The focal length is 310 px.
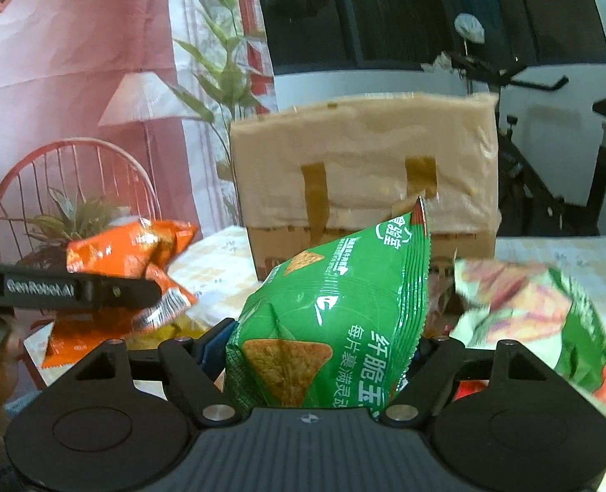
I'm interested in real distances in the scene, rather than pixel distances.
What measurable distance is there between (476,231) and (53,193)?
2.204 ft

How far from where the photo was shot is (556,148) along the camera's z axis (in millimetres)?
1018

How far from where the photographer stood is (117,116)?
0.542 m

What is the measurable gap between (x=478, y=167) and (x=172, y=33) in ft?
2.528

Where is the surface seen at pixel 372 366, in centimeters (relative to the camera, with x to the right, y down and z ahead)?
(2.0, 3.6, 8.6)

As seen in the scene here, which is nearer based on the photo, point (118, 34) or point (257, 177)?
point (257, 177)

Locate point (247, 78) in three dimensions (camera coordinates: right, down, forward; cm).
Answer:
(-17.0, -50.9, 84.0)

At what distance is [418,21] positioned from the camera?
141.1 centimetres

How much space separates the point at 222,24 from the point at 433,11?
1.474 meters

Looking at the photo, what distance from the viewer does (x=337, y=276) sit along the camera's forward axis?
0.103 meters

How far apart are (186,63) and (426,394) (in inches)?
33.39

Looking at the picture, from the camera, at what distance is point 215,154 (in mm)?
788

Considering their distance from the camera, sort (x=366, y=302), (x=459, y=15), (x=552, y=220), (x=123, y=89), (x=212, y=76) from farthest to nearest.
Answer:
(x=459, y=15), (x=552, y=220), (x=212, y=76), (x=123, y=89), (x=366, y=302)

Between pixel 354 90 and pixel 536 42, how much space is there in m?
1.048

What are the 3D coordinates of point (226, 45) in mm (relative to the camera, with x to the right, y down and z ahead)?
(-226, -585, 754)

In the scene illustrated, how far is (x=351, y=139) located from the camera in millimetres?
287

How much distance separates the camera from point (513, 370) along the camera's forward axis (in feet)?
0.236

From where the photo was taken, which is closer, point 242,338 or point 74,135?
point 242,338

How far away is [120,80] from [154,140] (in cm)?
16.8

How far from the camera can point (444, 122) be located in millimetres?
237

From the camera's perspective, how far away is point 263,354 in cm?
9.3

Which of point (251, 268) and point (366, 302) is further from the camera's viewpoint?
point (251, 268)

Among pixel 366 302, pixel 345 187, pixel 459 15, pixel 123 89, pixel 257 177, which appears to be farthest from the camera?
pixel 459 15
